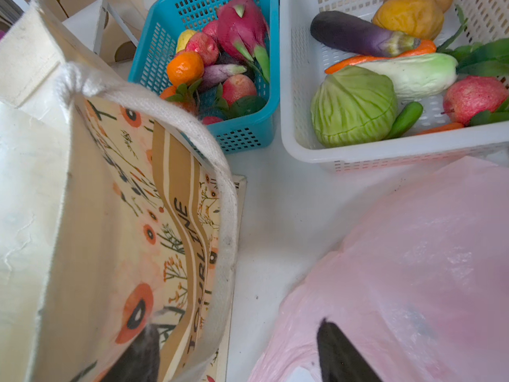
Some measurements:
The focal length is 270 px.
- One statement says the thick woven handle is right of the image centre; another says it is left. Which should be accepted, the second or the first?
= the second
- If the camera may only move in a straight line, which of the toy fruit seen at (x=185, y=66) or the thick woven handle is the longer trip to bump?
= the toy fruit
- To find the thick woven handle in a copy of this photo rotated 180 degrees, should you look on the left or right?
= right
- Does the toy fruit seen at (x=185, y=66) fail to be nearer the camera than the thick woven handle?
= yes
